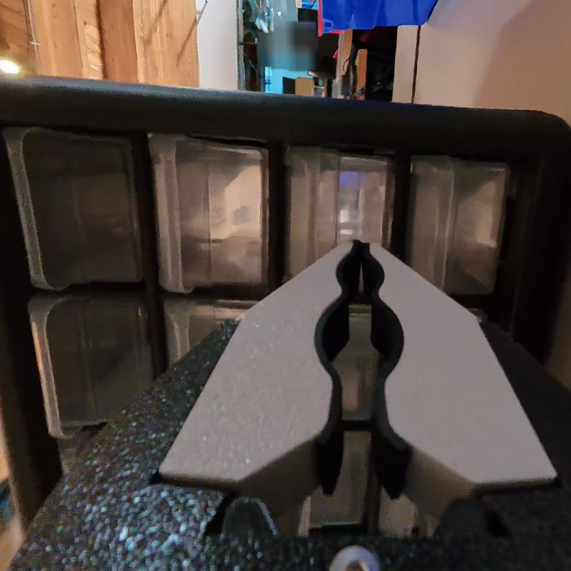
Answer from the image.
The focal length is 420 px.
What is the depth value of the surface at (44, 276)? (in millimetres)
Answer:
164 mm
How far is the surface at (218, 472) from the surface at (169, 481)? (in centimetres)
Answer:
0.7 cm
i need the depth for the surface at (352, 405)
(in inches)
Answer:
7.0 in
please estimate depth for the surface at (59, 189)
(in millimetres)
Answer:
161 mm
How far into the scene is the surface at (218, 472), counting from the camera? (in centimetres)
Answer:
6.8 cm
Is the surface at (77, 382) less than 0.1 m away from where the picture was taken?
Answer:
No
